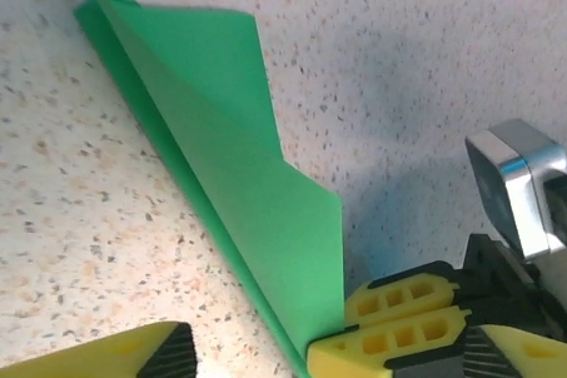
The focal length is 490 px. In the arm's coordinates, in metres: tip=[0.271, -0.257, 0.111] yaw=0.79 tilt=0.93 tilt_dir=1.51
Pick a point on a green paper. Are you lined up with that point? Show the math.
Green paper: at (232, 188)
Going straight down, the gripper lands at: (119, 286)
Offset right in the picture ≈ 0.028 m
Offset up in the picture ≈ 0.035 m
Picture right, in the arm's axes = (cos(yaw), sin(yaw)) = (cos(0.79), sin(0.79)) = (0.704, 0.710)
Picture up, in the arm's axes = (-sin(yaw), cos(yaw)) = (-0.710, 0.704)
Move = offset right * picture right + offset up * picture up = 0.028 * (0.704, 0.710) + 0.035 * (-0.710, 0.704) = (-0.005, 0.045) m
Target = tip + move = (0.271, -0.257) + (-0.005, 0.045) = (0.266, -0.212) m
Distance to move = sqrt((-0.005)^2 + 0.045^2) = 0.045 m
Lined up (within 0.02 m)? 0.045 >= 0.02, so no
